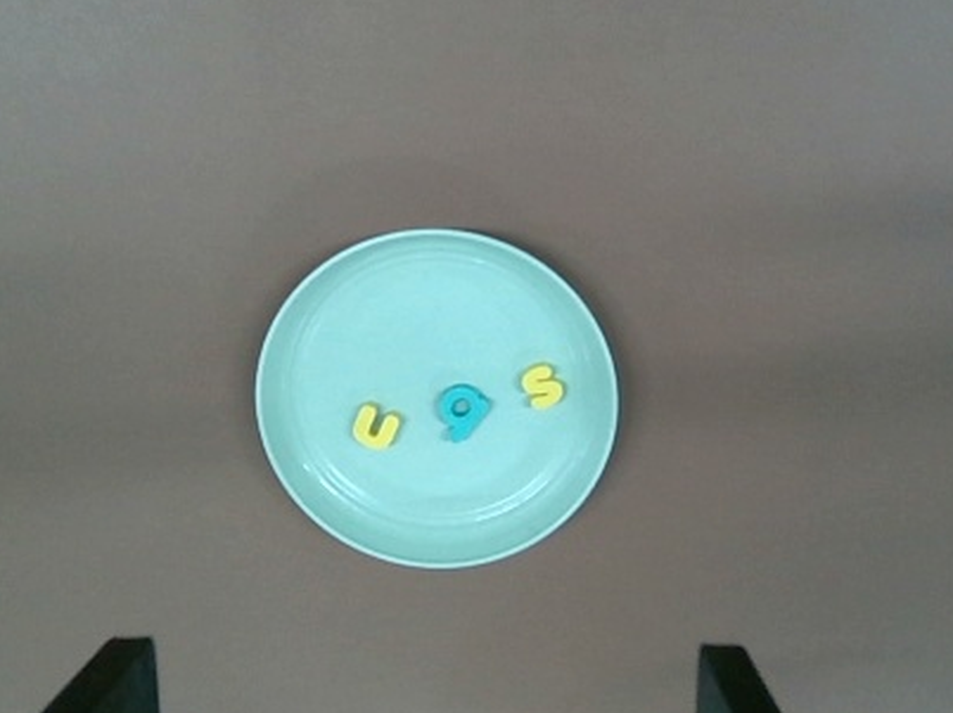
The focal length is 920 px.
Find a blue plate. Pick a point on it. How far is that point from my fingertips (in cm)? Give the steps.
Where the fingertips would meet: at (436, 664), depth ≈ 16.4 cm
Blue plate: at (435, 392), depth ≈ 52.5 cm
Forward = object depth - fingertip depth = 52.5 - 16.4 = 36.1 cm
Right of the fingertips ≈ -2.4 cm
Down from the fingertips ≈ -2.5 cm
Distance = √(forward² + right² + down²) = √(36.1² + (-2.4)² + (-2.5)²) = 36.3 cm
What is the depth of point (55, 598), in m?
0.57
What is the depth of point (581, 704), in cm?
58.7
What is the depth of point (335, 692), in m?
0.59
